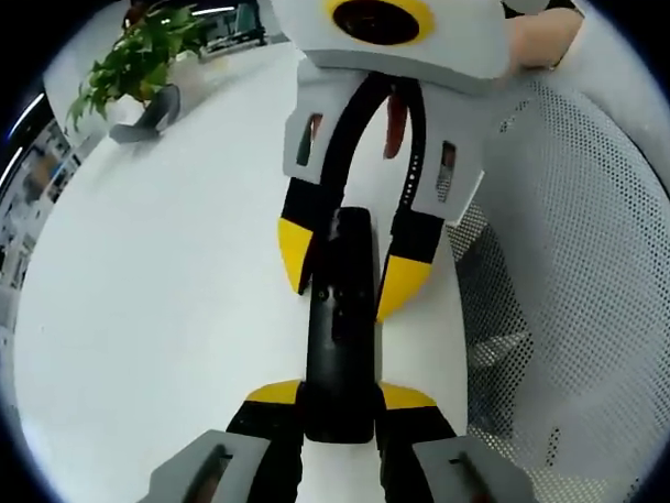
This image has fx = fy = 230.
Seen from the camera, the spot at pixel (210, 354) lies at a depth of 12.7cm.
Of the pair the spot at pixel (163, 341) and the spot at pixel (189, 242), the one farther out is the spot at pixel (189, 242).
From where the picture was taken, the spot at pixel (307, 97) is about 8.5cm away.
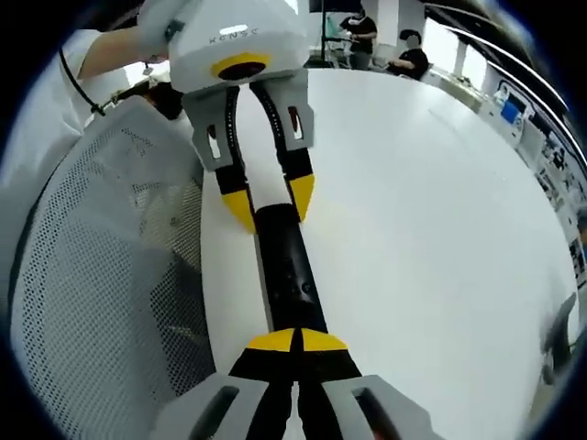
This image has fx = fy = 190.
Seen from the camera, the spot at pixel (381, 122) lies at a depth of 29.1cm.
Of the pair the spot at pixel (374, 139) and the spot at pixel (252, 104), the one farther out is the spot at pixel (252, 104).
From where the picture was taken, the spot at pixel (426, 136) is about 27.5cm away.
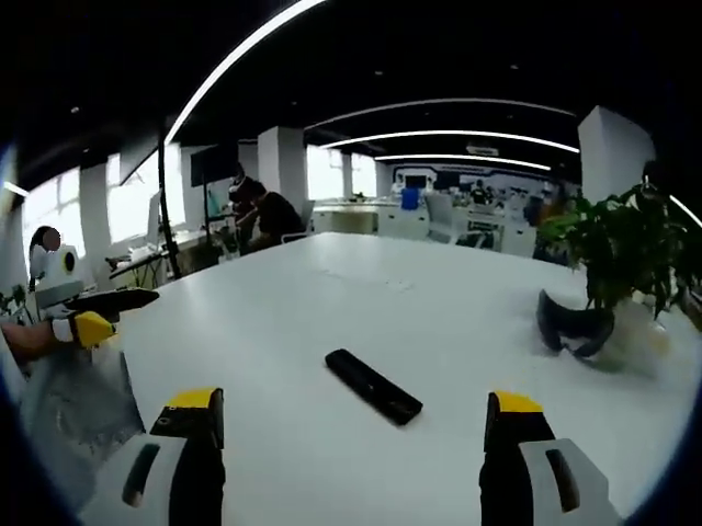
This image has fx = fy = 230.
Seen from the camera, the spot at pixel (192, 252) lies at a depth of 183.5cm.
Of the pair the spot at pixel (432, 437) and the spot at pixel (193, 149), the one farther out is the spot at pixel (193, 149).
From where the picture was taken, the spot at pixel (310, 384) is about 27.6cm away.
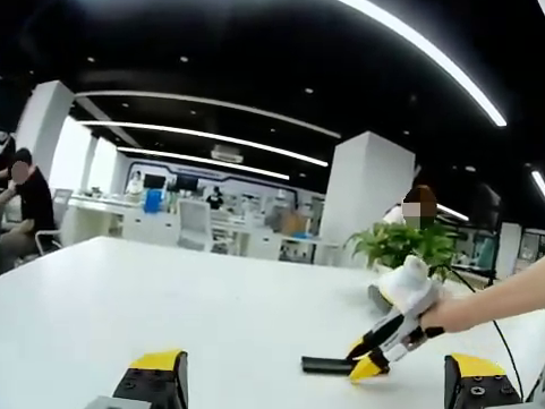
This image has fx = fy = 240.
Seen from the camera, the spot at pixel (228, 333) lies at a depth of 39.6cm.
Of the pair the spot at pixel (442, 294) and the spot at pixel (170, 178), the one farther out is the spot at pixel (170, 178).
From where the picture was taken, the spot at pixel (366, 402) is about 22.0cm away.
